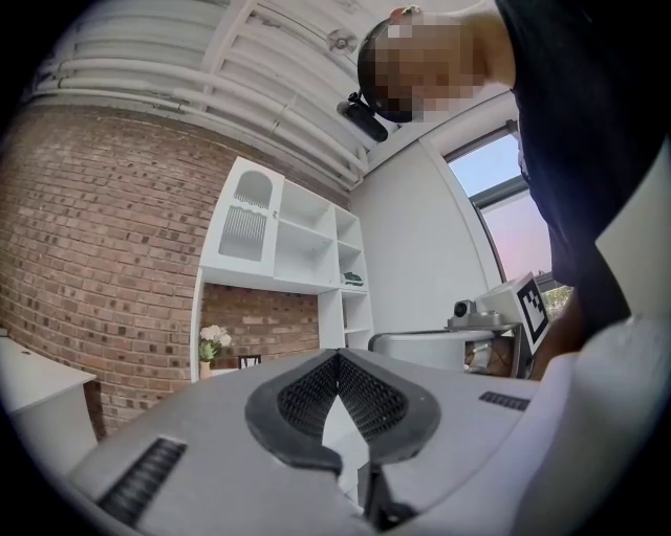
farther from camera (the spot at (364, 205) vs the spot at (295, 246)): The spot at (364, 205)
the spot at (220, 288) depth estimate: 791 mm
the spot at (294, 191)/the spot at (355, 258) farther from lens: The spot at (355, 258)
